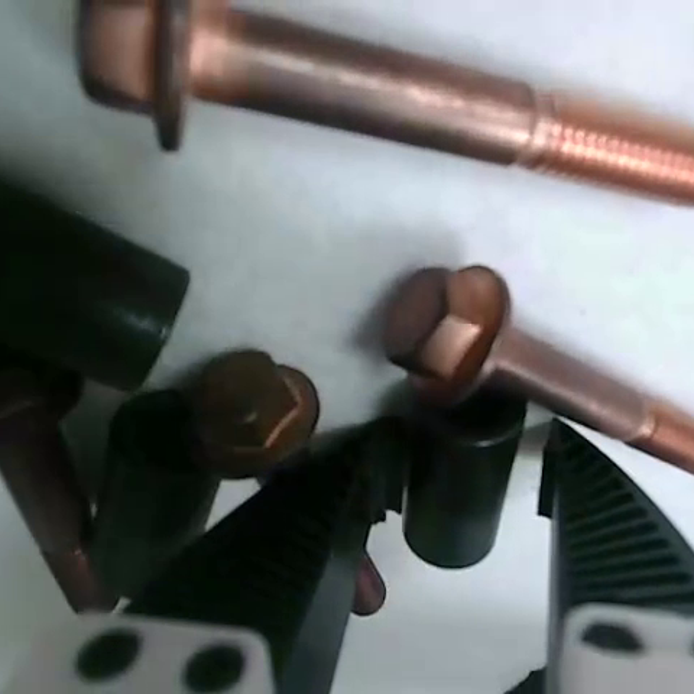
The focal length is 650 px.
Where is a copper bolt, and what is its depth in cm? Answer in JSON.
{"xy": [365, 97], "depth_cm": 7.1}
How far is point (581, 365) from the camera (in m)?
0.10
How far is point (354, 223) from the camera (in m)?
0.09
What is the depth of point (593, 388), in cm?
10.4
